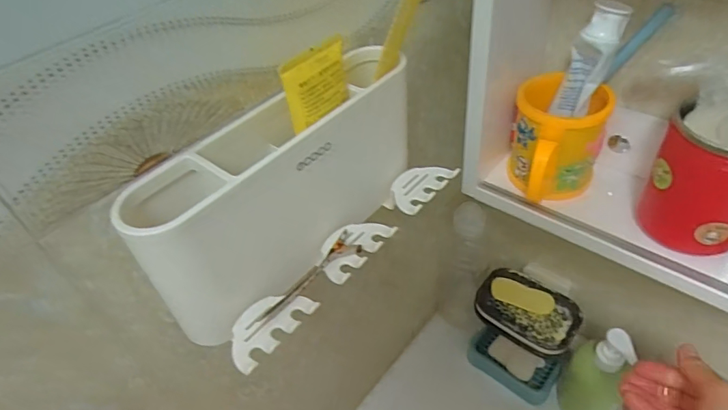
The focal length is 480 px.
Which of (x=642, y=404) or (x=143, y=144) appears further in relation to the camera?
(x=642, y=404)

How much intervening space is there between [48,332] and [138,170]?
10.2 cm

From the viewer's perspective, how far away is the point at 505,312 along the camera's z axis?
646 millimetres

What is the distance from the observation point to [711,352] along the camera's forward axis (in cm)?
56.0

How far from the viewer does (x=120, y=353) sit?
307mm

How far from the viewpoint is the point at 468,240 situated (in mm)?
611

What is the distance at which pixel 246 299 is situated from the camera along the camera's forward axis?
0.307m

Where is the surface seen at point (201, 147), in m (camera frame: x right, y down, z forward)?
(-0.098, -0.035, 0.288)

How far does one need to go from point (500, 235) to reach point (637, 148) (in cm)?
23.7

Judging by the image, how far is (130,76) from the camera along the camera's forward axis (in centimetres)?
24.6

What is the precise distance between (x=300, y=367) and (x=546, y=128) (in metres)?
0.345

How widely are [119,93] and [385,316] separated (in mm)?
481

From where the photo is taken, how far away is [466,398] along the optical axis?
2.352 feet

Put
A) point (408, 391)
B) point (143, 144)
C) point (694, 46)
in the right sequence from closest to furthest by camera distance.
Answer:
point (143, 144), point (694, 46), point (408, 391)

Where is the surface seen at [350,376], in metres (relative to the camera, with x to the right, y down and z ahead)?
(-0.018, 0.223, 0.624)

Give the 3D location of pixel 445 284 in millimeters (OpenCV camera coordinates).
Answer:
(124, 121, 728)

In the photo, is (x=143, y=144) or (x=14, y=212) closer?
(x=14, y=212)

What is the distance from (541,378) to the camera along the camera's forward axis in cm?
66.6

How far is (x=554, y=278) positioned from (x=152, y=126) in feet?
1.842

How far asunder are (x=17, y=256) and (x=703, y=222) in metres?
0.462

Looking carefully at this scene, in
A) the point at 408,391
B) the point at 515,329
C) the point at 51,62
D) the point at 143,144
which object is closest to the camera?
the point at 51,62

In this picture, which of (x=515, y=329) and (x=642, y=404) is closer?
(x=642, y=404)

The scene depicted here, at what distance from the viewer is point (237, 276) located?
29.2 centimetres
